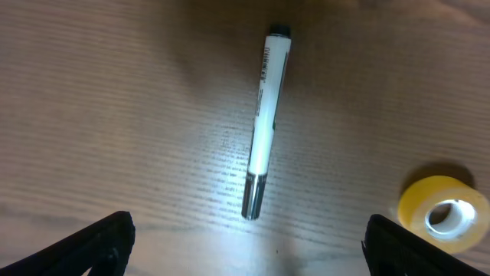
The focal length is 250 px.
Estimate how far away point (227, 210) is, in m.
0.20
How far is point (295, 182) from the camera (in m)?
0.20
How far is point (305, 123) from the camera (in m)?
0.18
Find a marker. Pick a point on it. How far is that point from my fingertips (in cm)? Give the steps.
Where the fingertips would meet: pixel (244, 226), depth ≈ 9.5 cm
Marker: pixel (278, 41), depth ≈ 15.2 cm
Ahead = object depth − fingertip depth = 15.2 − 9.5 = 5.7 cm
Right of the fingertips ≈ 2.0 cm
Down from the fingertips ≈ -9.4 cm
Total distance = √(ahead² + right² + down²) = √(5.7² + 2.0² + (-9.4)²) = 11.2 cm
